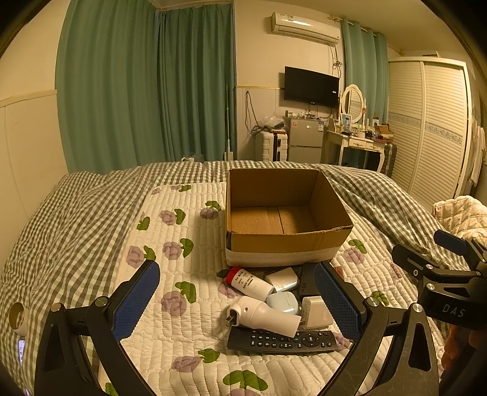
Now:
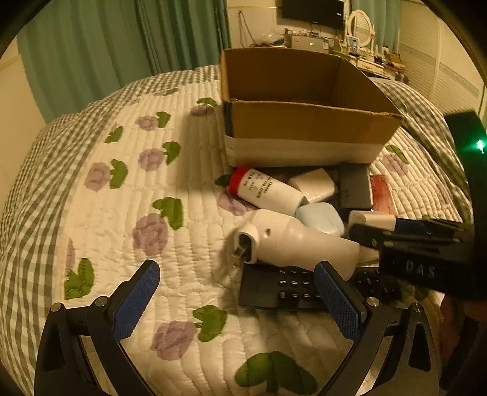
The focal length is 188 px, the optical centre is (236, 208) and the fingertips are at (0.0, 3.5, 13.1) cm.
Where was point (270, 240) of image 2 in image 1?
[247, 314]
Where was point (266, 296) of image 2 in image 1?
[243, 343]
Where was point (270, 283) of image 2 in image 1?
[246, 337]
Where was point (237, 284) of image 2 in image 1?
[227, 337]
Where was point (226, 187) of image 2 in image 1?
[224, 279]
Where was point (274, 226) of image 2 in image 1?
[250, 306]
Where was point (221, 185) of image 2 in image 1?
[221, 277]
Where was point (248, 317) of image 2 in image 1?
[232, 355]
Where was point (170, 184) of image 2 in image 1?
[186, 272]
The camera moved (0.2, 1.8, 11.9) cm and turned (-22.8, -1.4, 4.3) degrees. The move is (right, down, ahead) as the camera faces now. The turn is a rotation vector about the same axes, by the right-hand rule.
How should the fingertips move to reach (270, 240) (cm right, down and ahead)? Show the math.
Match in image 1: (247, 314)
Lens distortion: too large to triangulate
Depth by eye ~ 13.4 cm
Right of the camera = (x - centre x) * depth / focal length = (270 - 236) * 13.4 / 188 = 2.4 cm
Down from the camera = (y - centre y) * depth / focal length = (240 - 208) * 13.4 / 188 = 2.3 cm
Offset = (right, down, depth) - fingertips = (2.4, 2.3, 13.4) - (0.0, 3.5, 13.1) = (2.4, -1.2, 0.3) cm
Would the fingertips close on that exact spot? maybe
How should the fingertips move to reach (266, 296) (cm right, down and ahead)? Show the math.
Match in image 1: (243, 343)
Lens distortion: too large to triangulate
Depth by eye ~ 12.5 cm
Right of the camera ~ 2.2 cm
Down from the camera ~ 6.4 cm
Offset = (right, down, depth) - fingertips = (2.2, 6.4, 12.5) - (0.0, 3.5, 13.1) = (2.2, 2.9, -0.6) cm
Would the fingertips close on that exact spot? no
